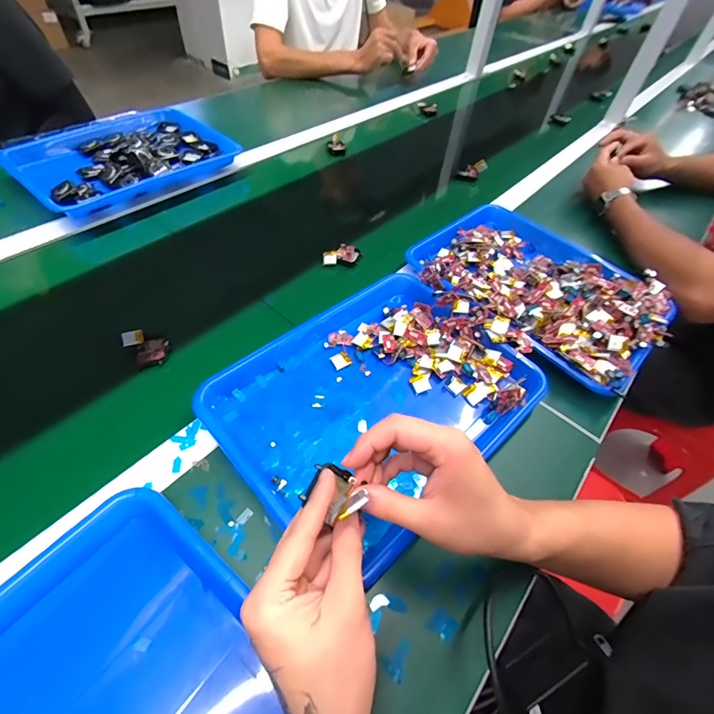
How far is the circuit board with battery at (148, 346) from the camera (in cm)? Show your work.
Edge pixels: (121, 344), (169, 344)
Real size ≈ 5.7 cm
Size in the image = 169 - 121 = 48 px
Focal length ≈ 390 px
Distance from the camera = focal length × real size / size in the image = 390 × 5.7 / 48 = 46.3 cm
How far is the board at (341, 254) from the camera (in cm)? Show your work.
Edge pixels: (322, 255), (361, 255)
Real size ≈ 6.1 cm
Size in the image = 361 - 322 = 39 px
Distance from the camera = focal length × real size / size in the image = 390 × 6.1 / 39 = 61.0 cm
